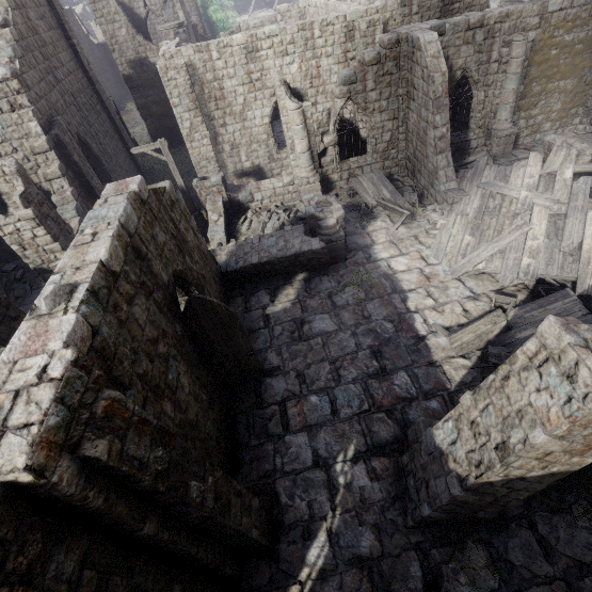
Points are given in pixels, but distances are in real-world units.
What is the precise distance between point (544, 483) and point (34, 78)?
21399 mm

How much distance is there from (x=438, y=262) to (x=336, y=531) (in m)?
8.99

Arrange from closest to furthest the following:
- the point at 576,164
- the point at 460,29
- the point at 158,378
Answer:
the point at 158,378 < the point at 576,164 < the point at 460,29

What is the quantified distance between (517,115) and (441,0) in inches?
268

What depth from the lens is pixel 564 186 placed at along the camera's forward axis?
11.2m

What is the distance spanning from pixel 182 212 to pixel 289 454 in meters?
7.08

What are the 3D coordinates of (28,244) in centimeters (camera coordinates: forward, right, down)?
(1171, -884, -172)

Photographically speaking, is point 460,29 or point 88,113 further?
point 88,113

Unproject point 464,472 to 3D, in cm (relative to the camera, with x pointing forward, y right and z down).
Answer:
(588, 292, 303)

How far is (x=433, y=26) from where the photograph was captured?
13.1 metres

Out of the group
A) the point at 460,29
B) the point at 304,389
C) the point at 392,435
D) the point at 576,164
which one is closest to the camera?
the point at 392,435

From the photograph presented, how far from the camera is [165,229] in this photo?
320 inches

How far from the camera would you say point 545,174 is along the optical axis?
38.9ft

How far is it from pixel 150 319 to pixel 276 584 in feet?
18.5

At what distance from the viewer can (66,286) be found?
460 cm

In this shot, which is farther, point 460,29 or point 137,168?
point 137,168

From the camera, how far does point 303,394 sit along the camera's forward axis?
9.62m

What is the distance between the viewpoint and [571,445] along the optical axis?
15.7 feet

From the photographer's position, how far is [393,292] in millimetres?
11593

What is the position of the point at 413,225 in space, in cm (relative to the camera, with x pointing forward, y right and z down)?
(1400, 495, -297)

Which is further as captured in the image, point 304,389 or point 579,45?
point 579,45

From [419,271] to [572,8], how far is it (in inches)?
529

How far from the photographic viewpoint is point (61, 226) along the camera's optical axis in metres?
12.4
